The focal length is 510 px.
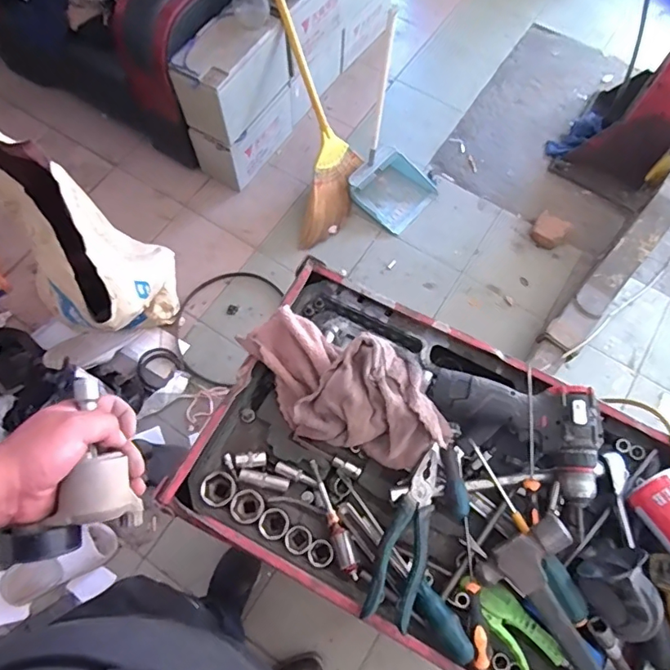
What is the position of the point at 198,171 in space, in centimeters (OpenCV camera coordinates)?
(-46.1, -55.5, 172.0)

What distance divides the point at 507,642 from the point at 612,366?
121.6cm

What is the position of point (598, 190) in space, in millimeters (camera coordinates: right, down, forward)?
(890, -487, 1716)

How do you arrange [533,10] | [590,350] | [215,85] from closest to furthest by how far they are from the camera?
1. [215,85]
2. [590,350]
3. [533,10]

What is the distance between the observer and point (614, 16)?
203.2cm

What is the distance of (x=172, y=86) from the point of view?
1.42 meters

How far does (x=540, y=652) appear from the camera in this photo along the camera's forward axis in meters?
0.58

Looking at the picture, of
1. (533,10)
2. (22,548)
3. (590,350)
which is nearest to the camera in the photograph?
(22,548)

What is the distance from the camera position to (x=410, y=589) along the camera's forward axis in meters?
0.56

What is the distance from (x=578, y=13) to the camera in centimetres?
206.0

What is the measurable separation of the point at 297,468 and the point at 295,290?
243mm

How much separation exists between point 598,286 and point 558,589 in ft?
3.75

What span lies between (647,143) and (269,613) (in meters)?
1.77

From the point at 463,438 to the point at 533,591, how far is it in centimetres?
18.4

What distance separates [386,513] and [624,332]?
4.126ft

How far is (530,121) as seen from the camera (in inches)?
73.68

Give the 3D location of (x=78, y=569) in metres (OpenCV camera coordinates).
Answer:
(-0.646, 0.589, 1.277)

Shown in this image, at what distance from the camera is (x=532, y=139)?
72.30 inches

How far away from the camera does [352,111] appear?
1.85 metres

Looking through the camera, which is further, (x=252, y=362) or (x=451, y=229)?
(x=451, y=229)

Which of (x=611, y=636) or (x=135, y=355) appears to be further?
(x=135, y=355)

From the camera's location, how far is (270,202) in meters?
1.81

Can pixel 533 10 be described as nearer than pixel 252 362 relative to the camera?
No
